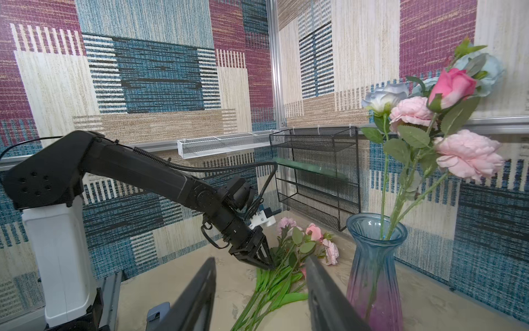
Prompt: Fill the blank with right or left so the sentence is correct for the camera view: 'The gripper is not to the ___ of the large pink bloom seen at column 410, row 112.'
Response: right

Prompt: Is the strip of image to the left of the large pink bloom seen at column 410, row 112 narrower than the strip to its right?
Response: no

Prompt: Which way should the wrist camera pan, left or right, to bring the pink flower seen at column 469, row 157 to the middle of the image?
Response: right

